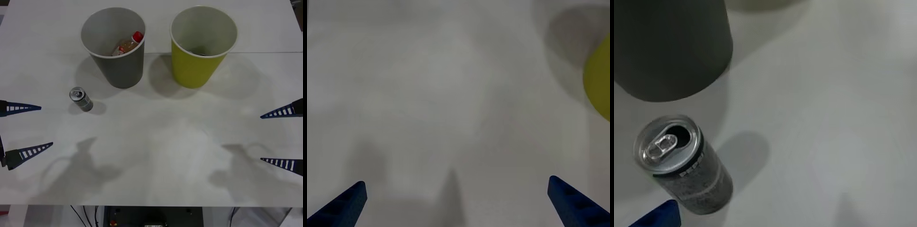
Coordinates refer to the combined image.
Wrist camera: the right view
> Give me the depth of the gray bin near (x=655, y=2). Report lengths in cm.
29.9
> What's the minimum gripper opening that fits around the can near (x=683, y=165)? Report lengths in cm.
5.0
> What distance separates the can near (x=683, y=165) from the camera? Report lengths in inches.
10.2
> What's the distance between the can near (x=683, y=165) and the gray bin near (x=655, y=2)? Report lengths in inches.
5.7
